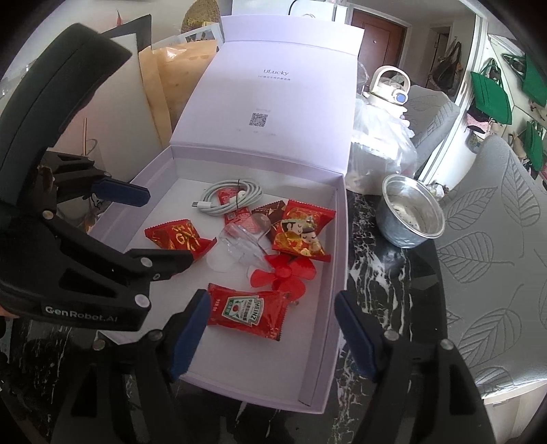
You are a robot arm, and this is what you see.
Give me the range from the camera to the plastic bag at pixel (383, 137). I need it in m. Leave out the unit.
0.220
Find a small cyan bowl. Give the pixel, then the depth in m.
no small cyan bowl in this image
Give the pixel coordinates of a dark marble table.
(386, 273)
I'd like the distance from the camera to the metal bowl. I need it in m. Leave out the unit.
0.261
